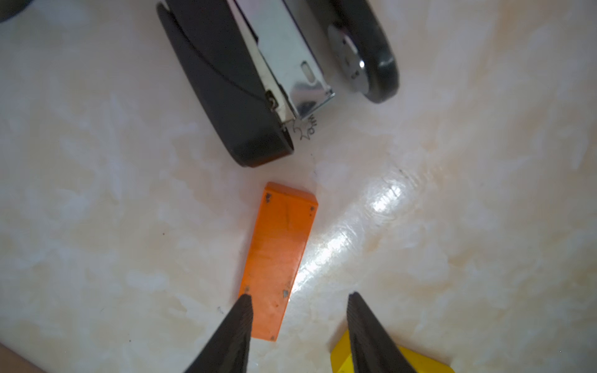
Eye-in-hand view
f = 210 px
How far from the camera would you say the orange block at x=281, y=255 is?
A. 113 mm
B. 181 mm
A.
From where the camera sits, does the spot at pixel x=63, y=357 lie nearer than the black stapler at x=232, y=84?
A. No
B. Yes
A.
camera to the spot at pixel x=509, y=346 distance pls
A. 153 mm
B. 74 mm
A.
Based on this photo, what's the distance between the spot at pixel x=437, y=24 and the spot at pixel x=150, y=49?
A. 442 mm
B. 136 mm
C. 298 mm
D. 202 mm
B.
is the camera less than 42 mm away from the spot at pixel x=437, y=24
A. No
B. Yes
A.
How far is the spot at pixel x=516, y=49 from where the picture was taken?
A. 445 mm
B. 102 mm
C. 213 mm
B.
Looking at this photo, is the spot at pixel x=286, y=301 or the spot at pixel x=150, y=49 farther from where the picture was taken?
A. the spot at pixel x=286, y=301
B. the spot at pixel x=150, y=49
A.
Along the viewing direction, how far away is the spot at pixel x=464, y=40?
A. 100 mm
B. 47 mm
A.
